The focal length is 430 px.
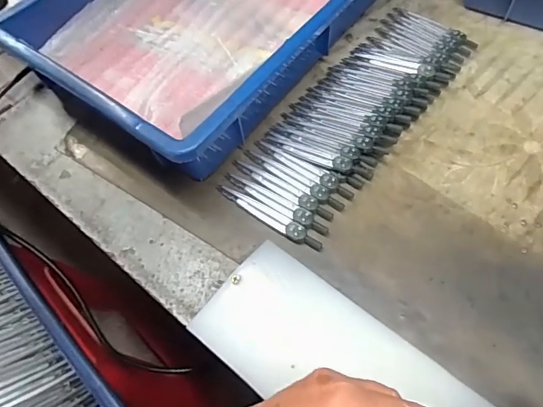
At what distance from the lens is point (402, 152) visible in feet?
1.354

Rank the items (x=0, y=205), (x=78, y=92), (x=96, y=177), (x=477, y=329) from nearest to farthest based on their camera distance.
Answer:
1. (x=477, y=329)
2. (x=78, y=92)
3. (x=96, y=177)
4. (x=0, y=205)

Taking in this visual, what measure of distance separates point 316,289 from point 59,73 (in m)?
0.296

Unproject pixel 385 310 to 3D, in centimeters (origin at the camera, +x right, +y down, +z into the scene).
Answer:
(9.0, 8.3, 34.7)

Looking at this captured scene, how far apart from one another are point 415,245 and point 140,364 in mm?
392

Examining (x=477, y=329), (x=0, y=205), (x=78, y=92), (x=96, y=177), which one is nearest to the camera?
(x=477, y=329)

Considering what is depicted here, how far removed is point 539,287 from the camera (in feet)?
1.120

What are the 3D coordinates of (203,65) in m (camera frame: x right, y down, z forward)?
(-0.073, -0.149, 0.458)

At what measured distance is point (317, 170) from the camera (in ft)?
1.321

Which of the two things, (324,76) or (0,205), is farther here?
(0,205)

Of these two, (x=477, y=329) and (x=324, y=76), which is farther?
(x=324, y=76)

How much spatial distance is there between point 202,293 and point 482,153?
0.944ft

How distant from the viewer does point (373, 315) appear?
13.63 inches

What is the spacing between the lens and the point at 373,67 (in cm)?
45.0

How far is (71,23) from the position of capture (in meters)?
0.485

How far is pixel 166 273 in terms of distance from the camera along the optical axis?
380mm

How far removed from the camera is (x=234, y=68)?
0.466 m

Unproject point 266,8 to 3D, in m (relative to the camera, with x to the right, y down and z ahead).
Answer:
(-0.005, -0.235, 0.497)

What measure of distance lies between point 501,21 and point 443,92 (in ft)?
0.440

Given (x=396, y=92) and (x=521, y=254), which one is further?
(x=396, y=92)

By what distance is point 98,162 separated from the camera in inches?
17.10

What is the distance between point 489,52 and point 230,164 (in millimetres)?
317

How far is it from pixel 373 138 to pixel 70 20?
1.200 ft
